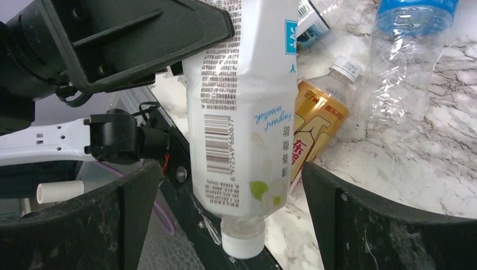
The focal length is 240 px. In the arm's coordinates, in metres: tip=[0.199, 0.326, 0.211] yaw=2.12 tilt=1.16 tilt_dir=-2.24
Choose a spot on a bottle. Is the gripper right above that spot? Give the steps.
Bottle: pixel (413, 22)
Going straight down, the gripper lands at: (332, 170)
Error right in the picture ≈ 0.099 m
Error up in the picture ≈ 0.125 m
Picture right, in the arm's axes = (cos(yaw), sin(yaw)) = (cos(2.12), sin(2.12)) = (-0.522, 0.853)
Picture up, in the arm's axes = (-sin(yaw), cos(yaw)) = (-0.853, -0.522)
Move = error right × picture right + error up × picture up = 0.099 × (-0.522, 0.853) + 0.125 × (-0.853, -0.522) = (-0.158, 0.019) m
New position = tip + move = (0.199, 0.326) + (-0.158, 0.019) = (0.041, 0.345) m
Distance to move = √((-0.158)² + 0.019²) = 0.159 m
Lined up (within 0.02 m)? 0.159 ≥ 0.02, so no
